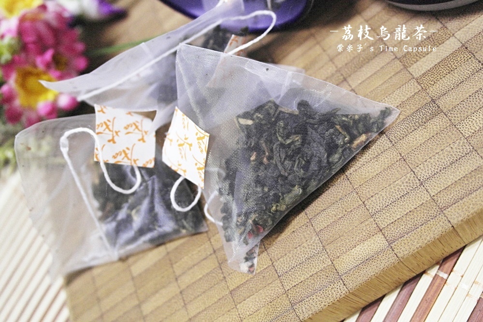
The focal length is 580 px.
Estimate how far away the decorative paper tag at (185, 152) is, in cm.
20.1
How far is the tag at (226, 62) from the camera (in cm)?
21.8
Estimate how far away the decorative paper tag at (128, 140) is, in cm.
20.6
